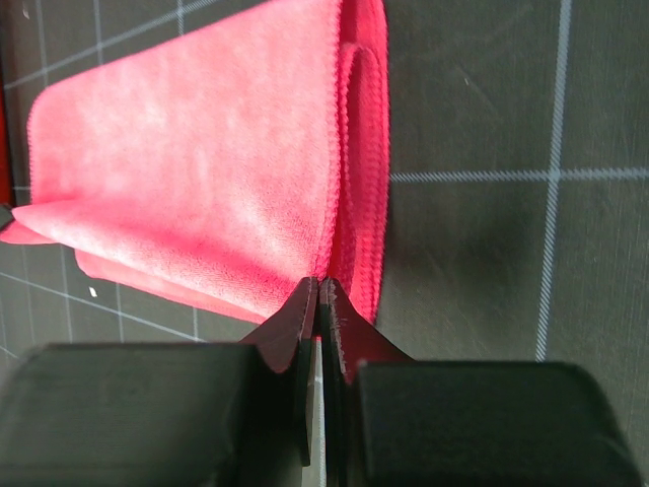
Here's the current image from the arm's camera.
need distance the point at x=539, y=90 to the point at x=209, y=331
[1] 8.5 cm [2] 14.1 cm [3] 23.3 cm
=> 3
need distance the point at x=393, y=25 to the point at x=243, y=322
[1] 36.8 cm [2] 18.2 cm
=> 2
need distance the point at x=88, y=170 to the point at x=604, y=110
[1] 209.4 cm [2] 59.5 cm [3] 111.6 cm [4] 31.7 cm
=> 4
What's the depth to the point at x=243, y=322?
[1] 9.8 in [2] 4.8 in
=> 1
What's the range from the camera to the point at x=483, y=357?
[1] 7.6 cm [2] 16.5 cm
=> 2
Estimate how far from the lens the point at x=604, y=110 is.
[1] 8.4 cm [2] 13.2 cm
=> 2
